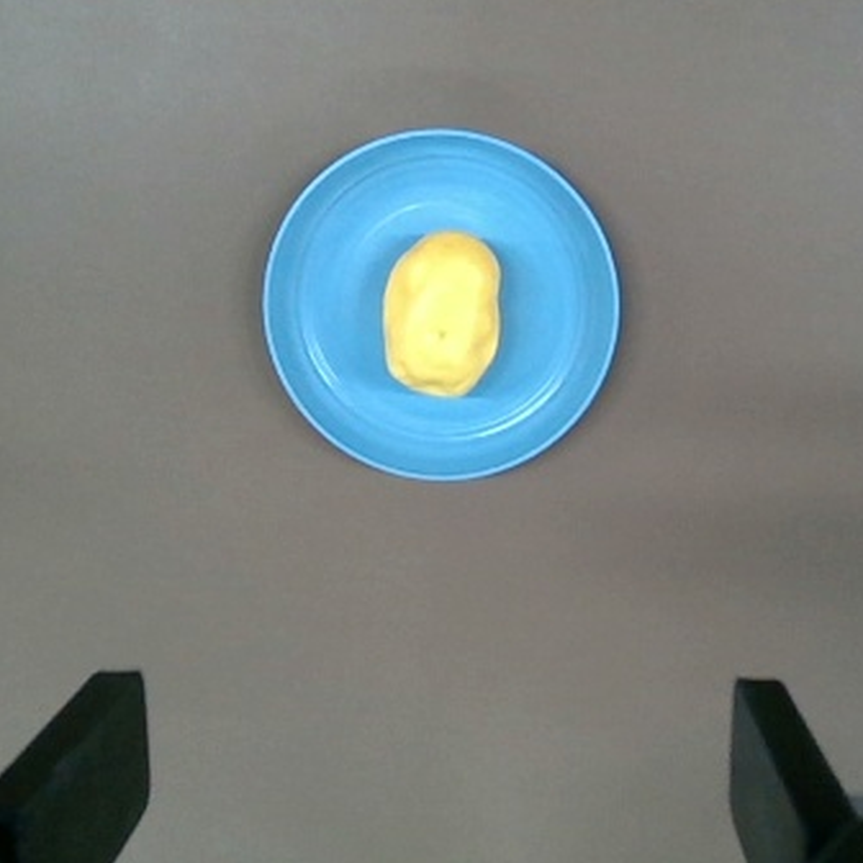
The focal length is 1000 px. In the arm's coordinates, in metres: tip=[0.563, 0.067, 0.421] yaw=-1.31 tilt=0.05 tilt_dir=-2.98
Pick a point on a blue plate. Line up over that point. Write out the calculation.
Blue plate: at (409, 186)
Where the gripper would land: (491, 335)
Offset right in the image ≈ -0.045 m
Offset up in the image ≈ 0.080 m
Image right, in the arm's axes = (cos(yaw), sin(yaw)) = (cos(-1.31), sin(-1.31)) = (0.258, -0.966)
Image up, in the arm's axes = (-sin(yaw), cos(yaw)) = (0.966, 0.258)
Move = offset right × image right + offset up × image up = -0.045 × (0.258, -0.966) + 0.080 × (0.966, 0.258) = (0.066, 0.064) m
New position = tip + move = (0.563, 0.067) + (0.066, 0.064) = (0.629, 0.131) m
Distance to move = √(0.066² + 0.064²) = 0.092 m
Lined up to begin with (within 0.02 m)? 0.092 ≥ 0.02, so no
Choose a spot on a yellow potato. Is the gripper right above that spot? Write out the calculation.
Yellow potato: at (443, 319)
Where the gripper would land: (491, 335)
Offset right in the image ≈ -0.025 m
Offset up in the image ≈ 0.011 m
Image right, in the arm's axes = (cos(yaw), sin(yaw)) = (cos(-1.31), sin(-1.31)) = (0.258, -0.966)
Image up, in the arm's axes = (-sin(yaw), cos(yaw)) = (0.966, 0.258)
Move = offset right × image right + offset up × image up = -0.025 × (0.258, -0.966) + 0.011 × (0.966, 0.258) = (0.004, 0.027) m
New position = tip + move = (0.563, 0.067) + (0.004, 0.027) = (0.567, 0.094) m
Distance to move = √(0.004² + 0.027²) = 0.027 m
Lined up (within 0.02 m)? 0.027 ≥ 0.02, so no
